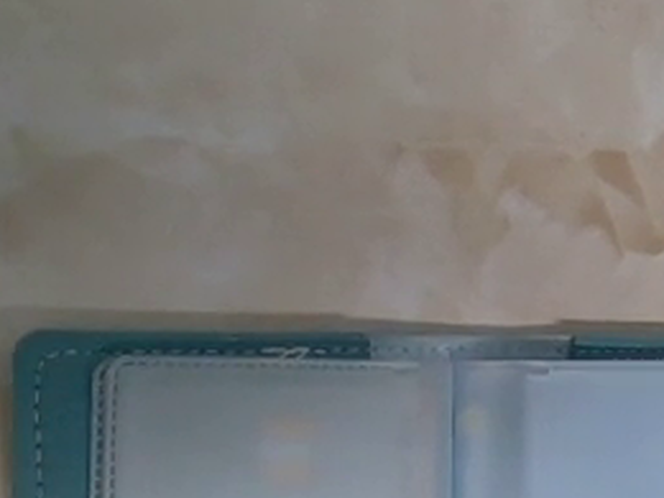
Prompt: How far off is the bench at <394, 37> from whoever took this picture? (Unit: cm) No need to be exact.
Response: 19 centimeters

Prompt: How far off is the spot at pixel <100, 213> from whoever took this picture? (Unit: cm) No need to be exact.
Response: 17 centimeters

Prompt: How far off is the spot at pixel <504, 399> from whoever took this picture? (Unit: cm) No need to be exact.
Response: 18 centimeters

